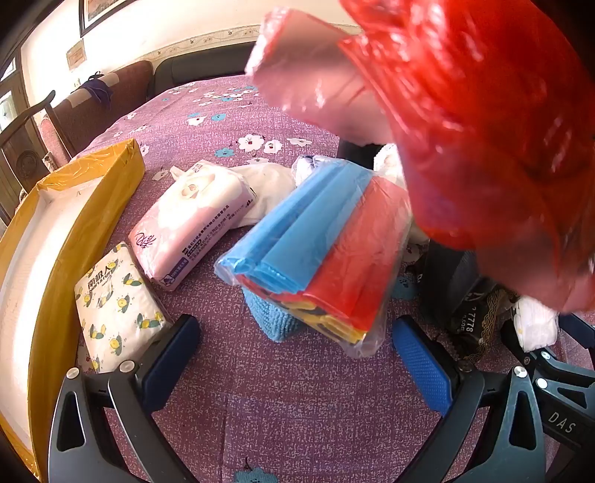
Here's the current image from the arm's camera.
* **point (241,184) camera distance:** 5.1 inches
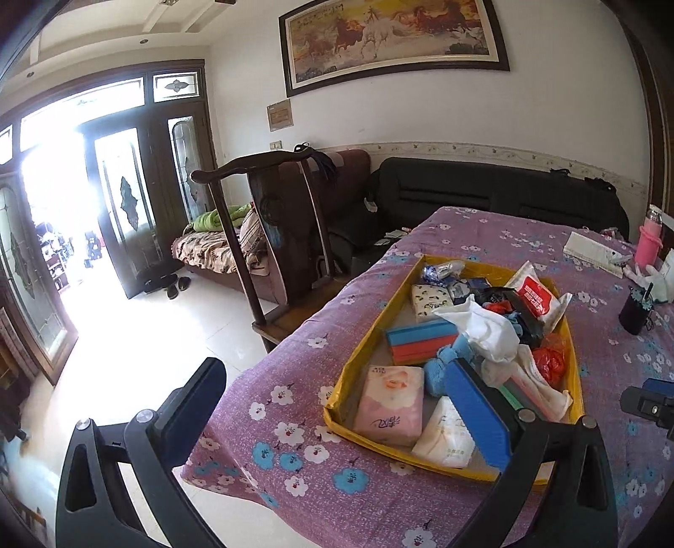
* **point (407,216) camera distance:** 63.6 inches
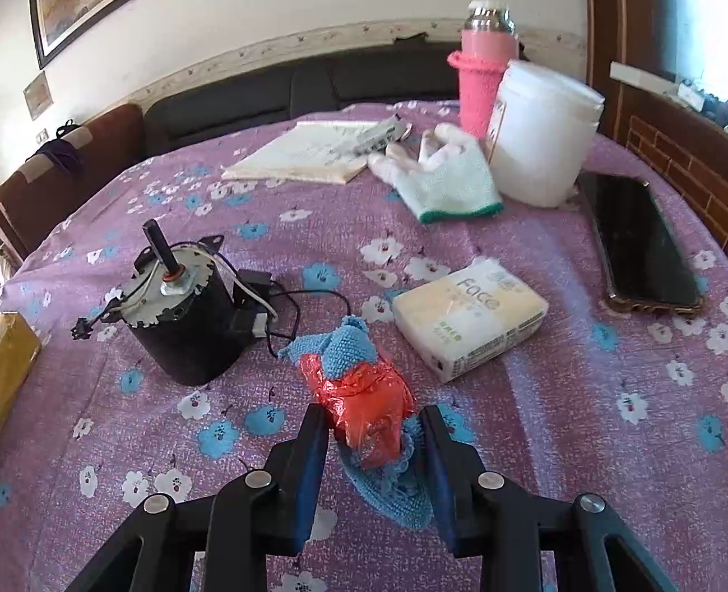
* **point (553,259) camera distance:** 8.0 inches
